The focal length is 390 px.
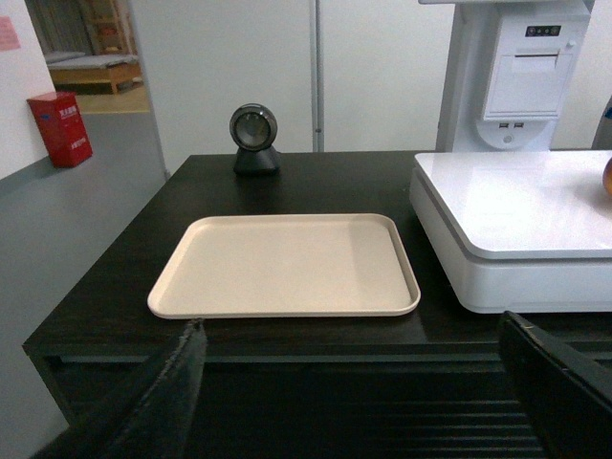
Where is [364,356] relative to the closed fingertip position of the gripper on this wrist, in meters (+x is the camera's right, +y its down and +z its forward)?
(0.040, 0.097, 0.283)

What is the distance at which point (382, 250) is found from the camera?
52.0cm

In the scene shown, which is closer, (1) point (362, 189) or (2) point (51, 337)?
(2) point (51, 337)

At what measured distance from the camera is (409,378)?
0.39 m

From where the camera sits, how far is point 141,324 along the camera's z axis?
41.1cm

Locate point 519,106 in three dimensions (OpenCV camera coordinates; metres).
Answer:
(0.320, -0.206, 0.599)

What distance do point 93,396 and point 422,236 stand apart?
0.46 m

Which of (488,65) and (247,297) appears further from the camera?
(488,65)

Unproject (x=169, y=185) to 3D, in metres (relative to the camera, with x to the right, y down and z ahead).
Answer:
(-0.285, -0.103, 0.746)

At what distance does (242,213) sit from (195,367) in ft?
1.82

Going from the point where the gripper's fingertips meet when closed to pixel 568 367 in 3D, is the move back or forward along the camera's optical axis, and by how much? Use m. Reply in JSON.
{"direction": "back", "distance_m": 0.025}

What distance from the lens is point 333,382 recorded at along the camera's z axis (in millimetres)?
395

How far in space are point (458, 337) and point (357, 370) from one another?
0.11 m

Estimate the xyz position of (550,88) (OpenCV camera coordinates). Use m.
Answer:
(0.360, -0.229, 0.585)

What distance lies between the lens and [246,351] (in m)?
0.39

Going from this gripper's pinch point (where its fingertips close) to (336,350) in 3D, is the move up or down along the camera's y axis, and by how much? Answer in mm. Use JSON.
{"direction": "down", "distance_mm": 91}

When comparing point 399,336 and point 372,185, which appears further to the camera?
point 372,185

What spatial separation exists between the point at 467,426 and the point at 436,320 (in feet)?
0.42

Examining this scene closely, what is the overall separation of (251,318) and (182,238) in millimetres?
192

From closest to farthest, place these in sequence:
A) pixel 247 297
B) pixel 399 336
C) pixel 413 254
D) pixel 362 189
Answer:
pixel 399 336, pixel 247 297, pixel 413 254, pixel 362 189

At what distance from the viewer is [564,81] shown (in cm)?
58.2

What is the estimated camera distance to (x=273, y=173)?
30.78 inches

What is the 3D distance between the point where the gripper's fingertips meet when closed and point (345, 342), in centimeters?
29.6

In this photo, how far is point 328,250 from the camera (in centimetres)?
52.6

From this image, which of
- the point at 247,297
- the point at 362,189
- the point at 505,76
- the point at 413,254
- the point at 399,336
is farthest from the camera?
the point at 362,189

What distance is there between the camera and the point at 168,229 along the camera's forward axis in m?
0.60
